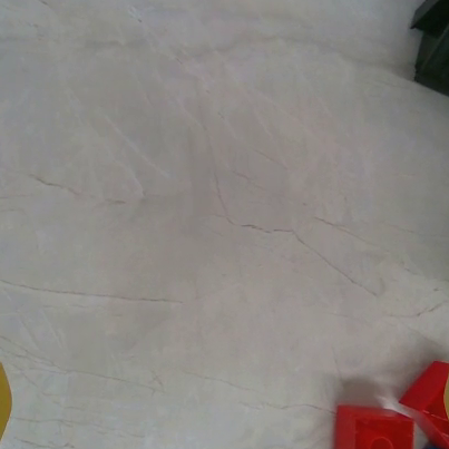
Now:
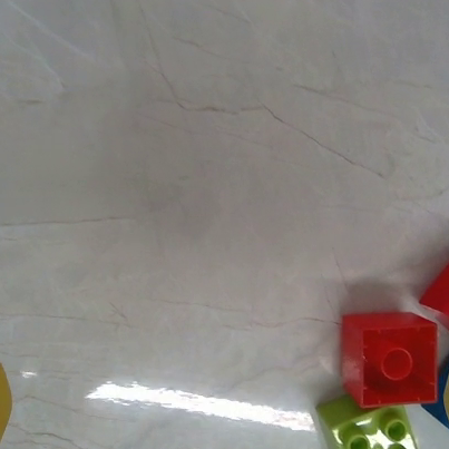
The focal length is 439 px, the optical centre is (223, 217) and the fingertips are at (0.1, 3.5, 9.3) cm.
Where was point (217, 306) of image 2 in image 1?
[237, 385]
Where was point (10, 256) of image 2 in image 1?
[78, 320]
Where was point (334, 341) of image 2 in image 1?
[329, 428]
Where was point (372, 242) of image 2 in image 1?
[364, 347]
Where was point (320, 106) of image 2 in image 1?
[332, 235]
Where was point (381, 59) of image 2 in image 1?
[379, 207]
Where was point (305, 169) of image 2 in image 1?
[317, 282]
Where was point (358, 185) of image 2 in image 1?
[356, 300]
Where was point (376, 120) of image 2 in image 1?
[372, 252]
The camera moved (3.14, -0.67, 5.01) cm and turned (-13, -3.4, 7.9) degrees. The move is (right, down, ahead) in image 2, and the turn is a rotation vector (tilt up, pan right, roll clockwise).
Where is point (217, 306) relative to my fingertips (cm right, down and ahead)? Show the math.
In image 1: (237, 385)
Lens distortion: small
With the camera's turn undone = (237, 385) rotated by (13, 3.4, -7.9) degrees = (277, 274)
Shift in x = 277 - 217 = 60 px
Pixels from centre = 277 - 223 = 54 px
Depth = (focal length × move right - pixels from centre × move ahead) / shift = (439 × 3.14 - 54 × 5.01) / 60 = (1378.46 - 270.54) / 60 = 1107.92 / 60 = 18.5 cm
Right of the camera = (x - centre x) × depth / focal length = (217 - 223) × 18.5 / 439 = -0.3 cm
Down from the camera = (y - centre y) × depth / focal length = (306 - 217) × 18.5 / 439 = 3.8 cm
From the fingertips = (right, down, depth) - fingertips = (-0.3, 3.8, 18.5) - (0.1, 3.5, 9.3) = (-0.4, 0.3, 9.2) cm
Would the fingertips close on that exact spot? no
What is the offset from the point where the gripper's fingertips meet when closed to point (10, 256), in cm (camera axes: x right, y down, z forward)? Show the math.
In image 1: (78, 320)
Lens distortion: small
With the camera's turn undone = (78, 320) rotated by (13, 3.4, -7.9) degrees = (118, 234)
Shift in x = 118 - 10 = 108 px
Pixels from centre = 118 - 223 = -105 px
Depth = (focal length × move right - pixels from centre × move ahead) / shift = (439 × 3.14 - (-105) × 5.01) / 108 = (1378.46 - (-526.05)) / 108 = 1904.51 / 108 = 17.6 cm
Right of the camera = (x - centre x) × depth / focal length = (10 - 223) × 17.6 / 439 = -8.5 cm
Down from the camera = (y - centre y) × depth / focal length = (256 - 217) × 17.6 / 439 = 1.6 cm
From the fingertips = (right, down, depth) - fingertips = (-8.5, 1.6, 17.6) - (0.1, 3.5, 9.3) = (-8.6, -1.9, 8.3) cm
Would the fingertips close on that exact spot? no
